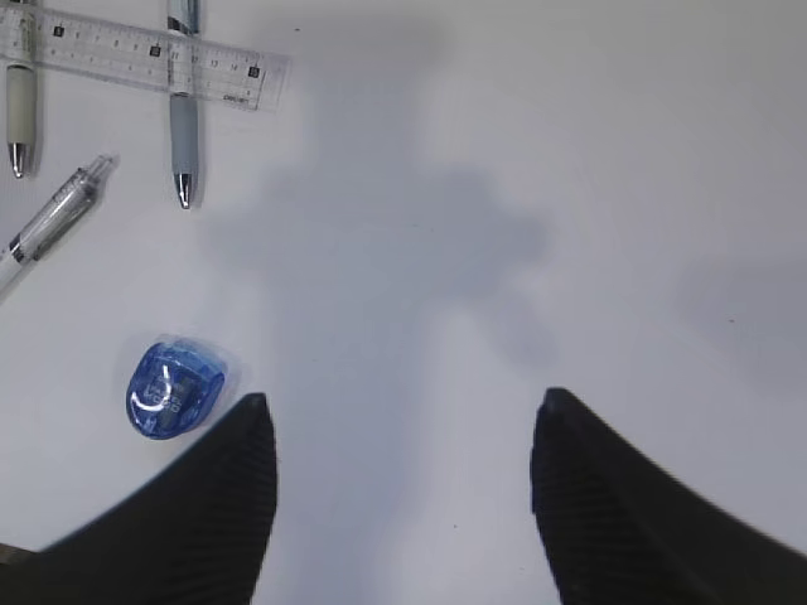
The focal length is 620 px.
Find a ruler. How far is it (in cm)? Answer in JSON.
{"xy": [107, 51], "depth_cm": 31.1}
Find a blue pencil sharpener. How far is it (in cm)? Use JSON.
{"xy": [178, 381], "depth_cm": 28.3}
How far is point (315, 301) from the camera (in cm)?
30.2
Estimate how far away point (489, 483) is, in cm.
29.1
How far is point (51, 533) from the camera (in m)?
0.297
